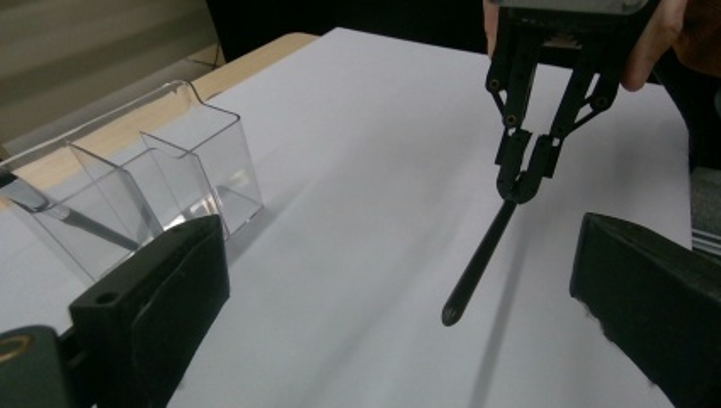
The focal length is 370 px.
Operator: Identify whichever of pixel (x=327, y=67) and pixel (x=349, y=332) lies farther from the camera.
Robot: Pixel (x=327, y=67).
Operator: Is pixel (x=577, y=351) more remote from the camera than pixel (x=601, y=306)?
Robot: Yes.
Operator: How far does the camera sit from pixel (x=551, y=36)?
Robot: ~7.5 in.
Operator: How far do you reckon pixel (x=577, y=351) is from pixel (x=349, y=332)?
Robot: ~5.4 in.
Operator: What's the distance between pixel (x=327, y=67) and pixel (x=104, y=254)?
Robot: ~15.6 in.
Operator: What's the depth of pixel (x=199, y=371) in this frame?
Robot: ~8.4 in.
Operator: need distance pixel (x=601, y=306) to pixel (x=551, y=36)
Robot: ~6.3 in.
